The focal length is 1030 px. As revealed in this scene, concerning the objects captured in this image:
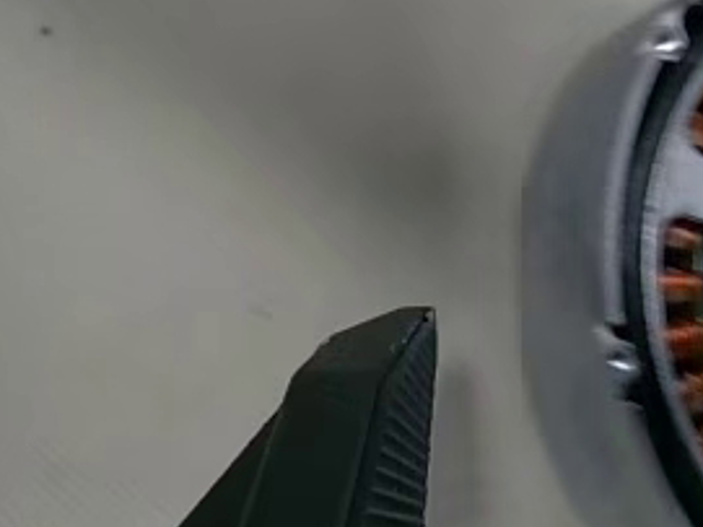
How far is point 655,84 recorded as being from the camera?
0.377 ft

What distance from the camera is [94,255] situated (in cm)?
12.0

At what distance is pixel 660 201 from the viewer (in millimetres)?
112

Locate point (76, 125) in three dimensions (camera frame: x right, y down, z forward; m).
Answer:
(-0.030, -0.016, 0.120)

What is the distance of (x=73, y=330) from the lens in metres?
0.119

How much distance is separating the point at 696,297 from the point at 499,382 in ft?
0.090

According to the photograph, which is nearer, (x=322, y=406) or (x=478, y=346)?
(x=322, y=406)

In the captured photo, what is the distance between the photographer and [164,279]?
0.121m

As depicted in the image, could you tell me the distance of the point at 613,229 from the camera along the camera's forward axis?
113 millimetres

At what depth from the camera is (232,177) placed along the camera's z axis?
124 millimetres

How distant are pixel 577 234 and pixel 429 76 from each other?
0.092ft

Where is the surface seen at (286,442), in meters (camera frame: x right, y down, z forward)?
(-0.004, 0.013, 0.074)

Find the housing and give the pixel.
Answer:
(587,279)

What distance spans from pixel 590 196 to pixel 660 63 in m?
0.022

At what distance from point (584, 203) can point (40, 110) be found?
66mm

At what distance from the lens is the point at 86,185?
0.120 metres

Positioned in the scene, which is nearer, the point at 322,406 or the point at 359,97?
the point at 322,406
